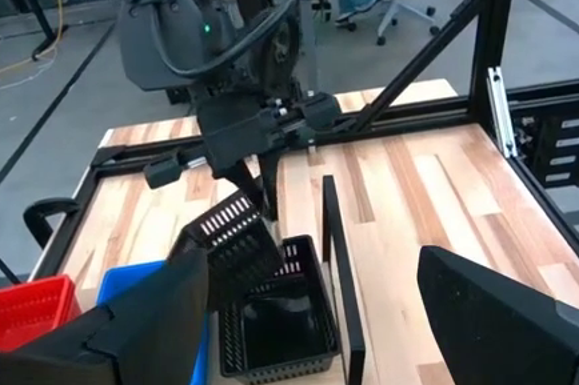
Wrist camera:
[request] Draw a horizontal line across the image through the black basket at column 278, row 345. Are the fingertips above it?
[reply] Yes.
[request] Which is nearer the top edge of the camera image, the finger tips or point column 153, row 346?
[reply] The finger tips are nearer the top of the camera image than point column 153, row 346.
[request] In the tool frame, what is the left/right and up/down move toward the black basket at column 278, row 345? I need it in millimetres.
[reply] Move the gripper 5 millimetres to the left and 260 millimetres down.
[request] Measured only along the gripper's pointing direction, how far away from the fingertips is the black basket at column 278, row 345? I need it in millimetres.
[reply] Estimated 285 millimetres.
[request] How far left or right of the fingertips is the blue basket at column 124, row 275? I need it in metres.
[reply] 0.180 metres to the left.
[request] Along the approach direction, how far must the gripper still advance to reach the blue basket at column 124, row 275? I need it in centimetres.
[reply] I'd say 33.4 centimetres.
